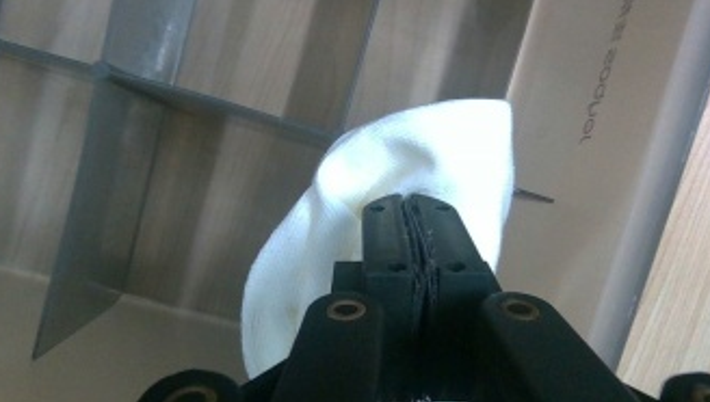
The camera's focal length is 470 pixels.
> Which one is more in the foreground, the point at (x=641, y=377) or the point at (x=122, y=184)?
point at (x=122, y=184)
> Is the point at (x=548, y=277) nearer to the camera than the point at (x=232, y=178), or the other way round?
point at (x=548, y=277)
> I'd like the distance from the camera to the point at (x=667, y=327). Answer in centimetres.
18.0
> Camera-to-point at (x=107, y=286) range (centimetres)?
15.1
